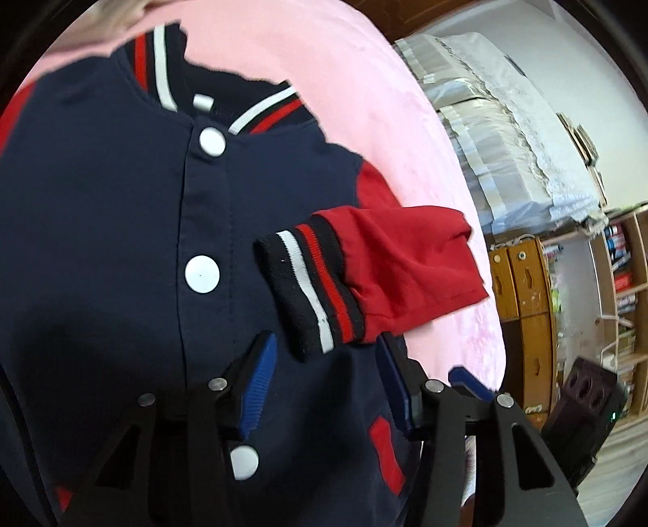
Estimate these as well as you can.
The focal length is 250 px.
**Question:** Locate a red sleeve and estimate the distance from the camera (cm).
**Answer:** (405,264), 14.3 cm

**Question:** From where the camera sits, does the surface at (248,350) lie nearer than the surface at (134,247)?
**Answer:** No.

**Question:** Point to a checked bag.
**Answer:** Checked bag not visible.

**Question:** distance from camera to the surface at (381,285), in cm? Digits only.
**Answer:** 14.7

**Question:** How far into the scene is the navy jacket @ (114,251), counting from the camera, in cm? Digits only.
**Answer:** 6.7

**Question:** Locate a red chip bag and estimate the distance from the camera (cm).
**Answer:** Can't see any red chip bag.

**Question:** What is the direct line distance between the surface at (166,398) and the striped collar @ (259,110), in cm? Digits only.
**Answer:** 17.0

